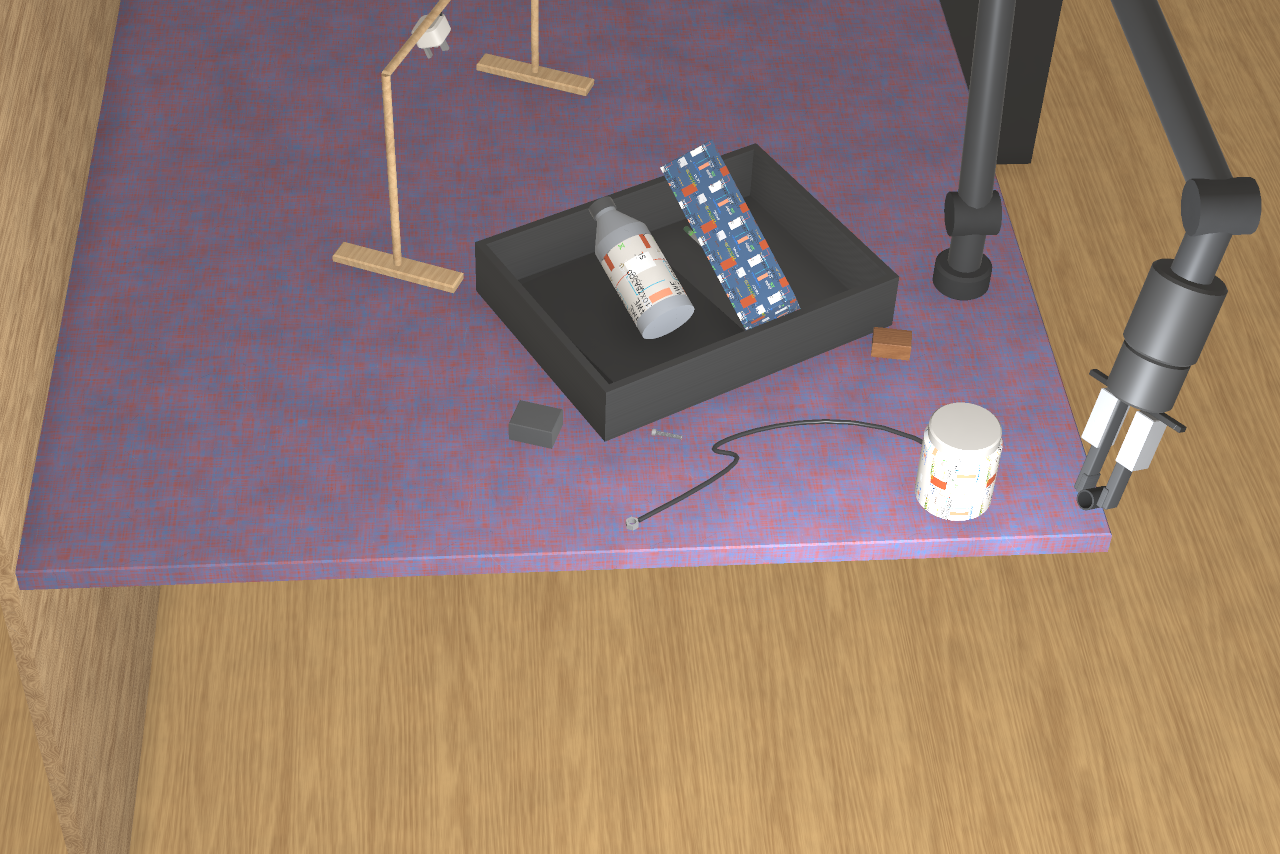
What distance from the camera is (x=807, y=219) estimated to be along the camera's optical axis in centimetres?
258.8

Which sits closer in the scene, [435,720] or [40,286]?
[40,286]

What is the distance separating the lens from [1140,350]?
197.6 cm

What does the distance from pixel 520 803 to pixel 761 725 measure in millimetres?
368

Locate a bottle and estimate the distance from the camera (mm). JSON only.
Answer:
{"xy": [639, 271], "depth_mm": 2407}

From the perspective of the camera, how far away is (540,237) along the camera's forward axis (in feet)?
8.309

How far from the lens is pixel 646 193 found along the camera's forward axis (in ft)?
8.482

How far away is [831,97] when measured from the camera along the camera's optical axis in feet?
9.374

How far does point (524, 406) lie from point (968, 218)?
57.2cm

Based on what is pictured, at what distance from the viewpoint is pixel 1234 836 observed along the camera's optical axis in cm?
290.9

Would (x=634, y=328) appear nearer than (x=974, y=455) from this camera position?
No

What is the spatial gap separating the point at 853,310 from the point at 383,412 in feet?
1.826

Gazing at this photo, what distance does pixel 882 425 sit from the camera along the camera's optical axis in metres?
2.389

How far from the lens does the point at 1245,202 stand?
1915 mm

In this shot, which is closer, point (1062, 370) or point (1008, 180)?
point (1062, 370)

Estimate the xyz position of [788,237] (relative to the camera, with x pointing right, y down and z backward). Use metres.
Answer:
(0.185, -0.236, -2.632)

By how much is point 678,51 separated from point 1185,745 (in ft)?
3.998

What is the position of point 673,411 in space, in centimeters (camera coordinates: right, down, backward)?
(3.8, -1.8, -239.7)
